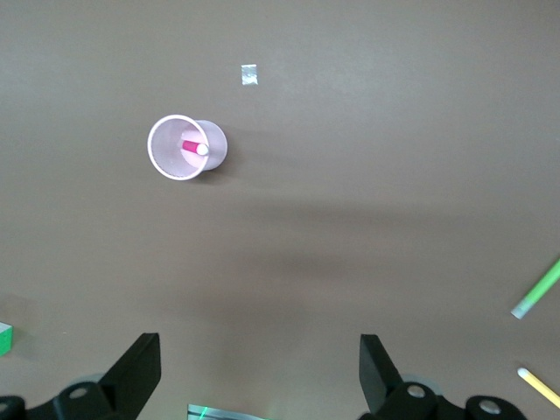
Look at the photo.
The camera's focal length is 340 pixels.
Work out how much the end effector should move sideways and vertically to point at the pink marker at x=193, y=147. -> 134 mm left, then 135 mm up
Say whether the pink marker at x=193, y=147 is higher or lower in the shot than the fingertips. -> Higher
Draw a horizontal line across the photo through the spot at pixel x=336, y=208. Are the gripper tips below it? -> Yes
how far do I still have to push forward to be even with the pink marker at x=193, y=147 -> Approximately 396 mm
